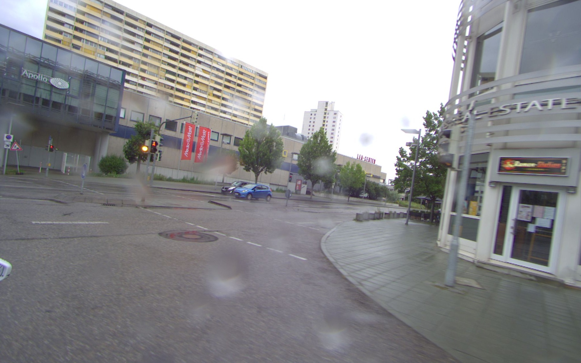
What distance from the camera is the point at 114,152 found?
40973mm

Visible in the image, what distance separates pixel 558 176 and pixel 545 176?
26 centimetres

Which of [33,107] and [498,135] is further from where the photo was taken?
[33,107]

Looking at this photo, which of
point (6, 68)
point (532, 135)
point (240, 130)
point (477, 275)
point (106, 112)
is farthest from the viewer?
point (240, 130)

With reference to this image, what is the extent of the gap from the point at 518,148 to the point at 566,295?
3736 millimetres

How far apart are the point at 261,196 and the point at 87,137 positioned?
27.4m

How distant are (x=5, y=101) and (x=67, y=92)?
5712mm

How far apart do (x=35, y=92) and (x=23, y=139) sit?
908cm

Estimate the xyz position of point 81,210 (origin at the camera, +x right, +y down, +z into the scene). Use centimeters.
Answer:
(-643, 62, 914)

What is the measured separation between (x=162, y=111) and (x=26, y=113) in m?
16.9

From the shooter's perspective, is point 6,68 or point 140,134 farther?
point 140,134

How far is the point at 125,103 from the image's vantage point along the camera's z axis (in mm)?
41231

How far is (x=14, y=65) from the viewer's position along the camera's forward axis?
1090 inches

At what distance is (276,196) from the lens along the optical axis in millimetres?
39919

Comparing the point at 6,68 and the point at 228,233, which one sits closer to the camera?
the point at 228,233

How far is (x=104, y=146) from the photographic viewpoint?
36.5 metres

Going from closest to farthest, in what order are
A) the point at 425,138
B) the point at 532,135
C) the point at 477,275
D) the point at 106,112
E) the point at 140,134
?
the point at 532,135 → the point at 477,275 → the point at 425,138 → the point at 106,112 → the point at 140,134

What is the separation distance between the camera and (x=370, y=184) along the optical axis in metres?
69.3

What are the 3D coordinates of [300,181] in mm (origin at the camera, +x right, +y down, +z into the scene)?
(1658, -1382, 54533)

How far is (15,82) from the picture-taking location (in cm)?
2801

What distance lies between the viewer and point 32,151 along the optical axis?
116 ft

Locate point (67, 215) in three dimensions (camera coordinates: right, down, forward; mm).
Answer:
(-6272, 683, 8329)

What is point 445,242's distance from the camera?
1041 centimetres
